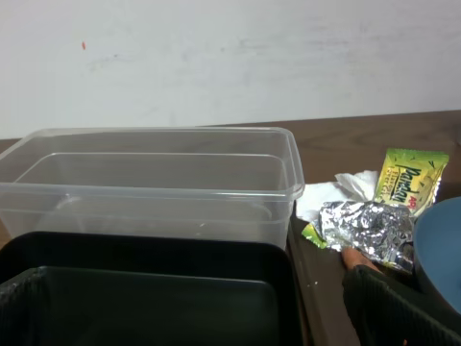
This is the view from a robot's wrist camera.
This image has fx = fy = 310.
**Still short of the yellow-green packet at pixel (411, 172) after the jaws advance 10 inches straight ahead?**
no

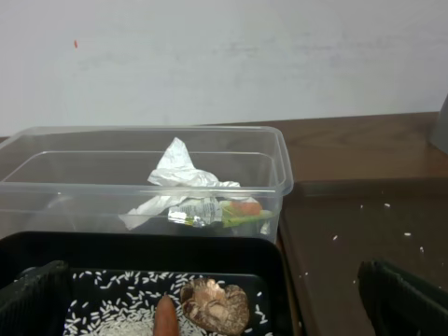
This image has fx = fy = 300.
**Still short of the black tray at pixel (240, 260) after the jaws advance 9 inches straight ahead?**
no

